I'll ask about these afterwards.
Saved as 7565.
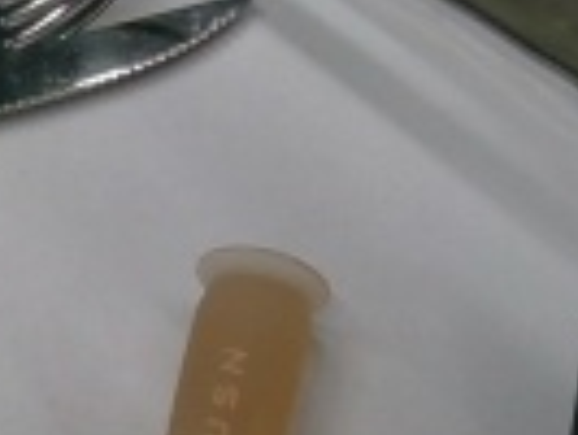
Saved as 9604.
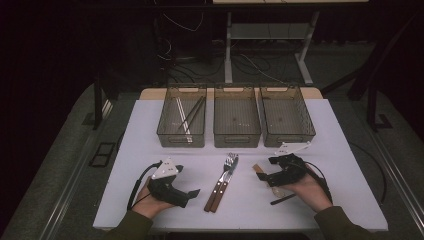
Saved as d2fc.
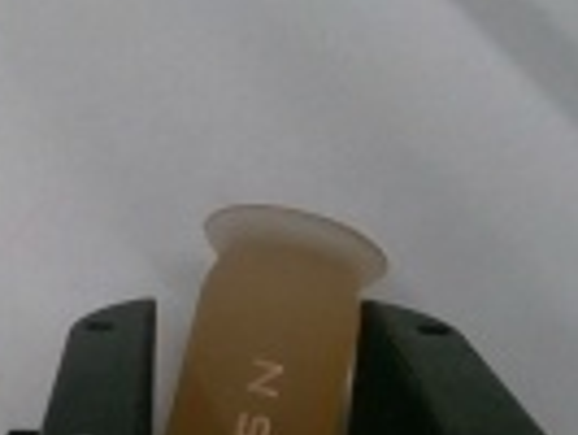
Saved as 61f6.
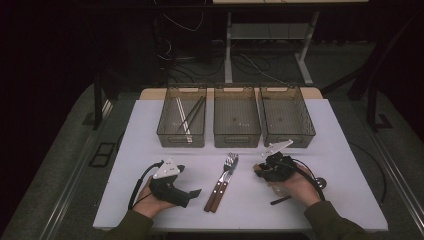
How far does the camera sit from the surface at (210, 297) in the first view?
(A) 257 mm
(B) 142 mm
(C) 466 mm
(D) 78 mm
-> (B)
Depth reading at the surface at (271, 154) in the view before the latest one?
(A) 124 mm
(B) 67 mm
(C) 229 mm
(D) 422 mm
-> (A)
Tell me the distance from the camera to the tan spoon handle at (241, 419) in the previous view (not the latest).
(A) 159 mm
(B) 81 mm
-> (B)
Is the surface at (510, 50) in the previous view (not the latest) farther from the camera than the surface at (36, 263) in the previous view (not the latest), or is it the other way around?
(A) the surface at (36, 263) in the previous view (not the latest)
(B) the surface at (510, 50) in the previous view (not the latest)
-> (B)
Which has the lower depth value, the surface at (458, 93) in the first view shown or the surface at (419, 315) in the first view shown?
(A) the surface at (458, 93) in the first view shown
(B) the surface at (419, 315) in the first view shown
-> (B)
